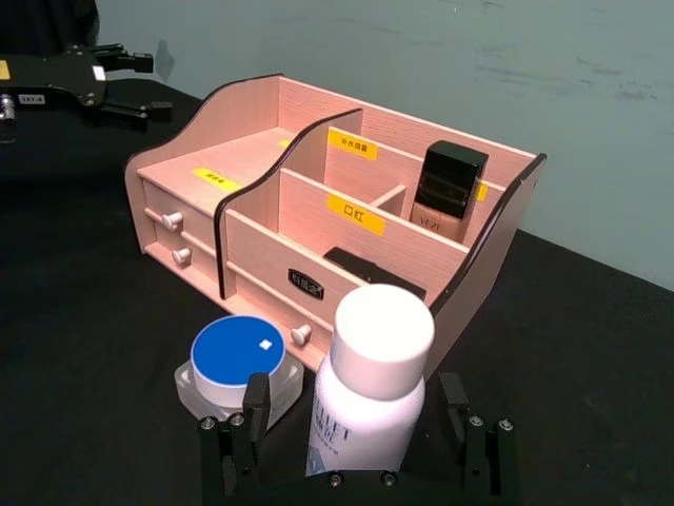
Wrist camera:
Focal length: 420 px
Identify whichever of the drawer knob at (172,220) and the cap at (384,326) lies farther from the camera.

The drawer knob

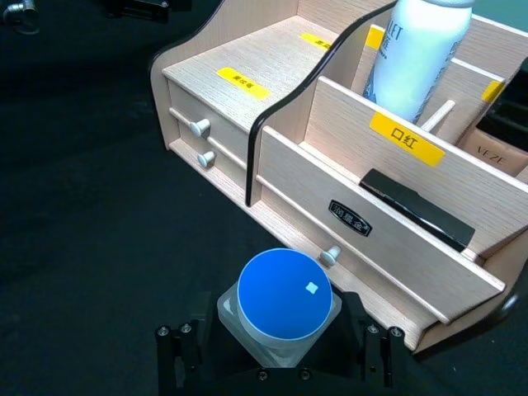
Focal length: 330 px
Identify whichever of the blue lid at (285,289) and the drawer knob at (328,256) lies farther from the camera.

The drawer knob

